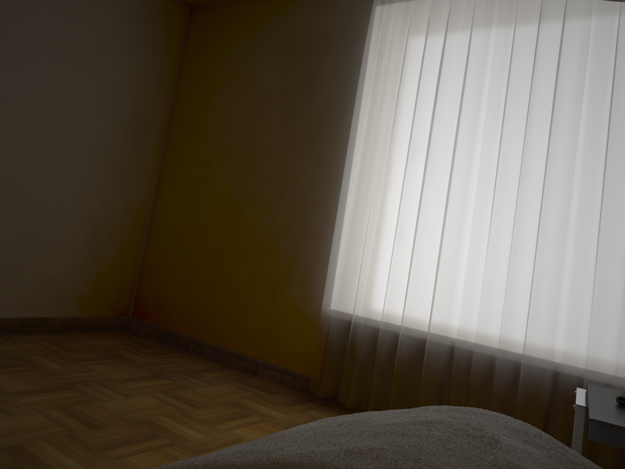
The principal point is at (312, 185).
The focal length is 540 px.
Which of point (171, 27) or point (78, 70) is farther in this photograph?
point (171, 27)

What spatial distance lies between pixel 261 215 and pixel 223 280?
0.49 metres

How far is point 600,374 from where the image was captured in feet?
6.92

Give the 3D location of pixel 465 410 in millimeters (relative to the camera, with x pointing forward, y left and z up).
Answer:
(1094, -310, -455)

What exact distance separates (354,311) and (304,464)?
207cm

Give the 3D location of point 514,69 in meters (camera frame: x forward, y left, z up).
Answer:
(2.53, -0.95, 0.55)

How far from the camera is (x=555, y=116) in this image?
2.37m

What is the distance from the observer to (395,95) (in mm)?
2875

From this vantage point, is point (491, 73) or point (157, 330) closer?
point (491, 73)

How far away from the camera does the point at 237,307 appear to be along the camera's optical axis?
11.0 feet

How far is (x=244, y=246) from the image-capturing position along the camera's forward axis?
11.2 feet

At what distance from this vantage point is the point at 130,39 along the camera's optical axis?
3779 millimetres

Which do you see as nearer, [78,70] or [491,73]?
[491,73]

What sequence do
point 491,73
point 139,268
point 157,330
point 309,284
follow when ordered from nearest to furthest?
point 491,73 < point 309,284 < point 157,330 < point 139,268

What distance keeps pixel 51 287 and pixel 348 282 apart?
1.94m

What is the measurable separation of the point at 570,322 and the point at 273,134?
6.59ft

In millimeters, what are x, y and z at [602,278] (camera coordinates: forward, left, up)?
(2153, -1159, -368)

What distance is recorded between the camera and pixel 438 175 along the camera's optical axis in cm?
266

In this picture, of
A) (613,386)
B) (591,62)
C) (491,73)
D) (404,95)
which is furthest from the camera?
(404,95)

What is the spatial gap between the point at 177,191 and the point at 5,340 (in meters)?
1.40

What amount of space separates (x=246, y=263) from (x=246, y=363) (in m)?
0.59

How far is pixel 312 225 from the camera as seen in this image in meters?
3.13

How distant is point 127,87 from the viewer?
378cm
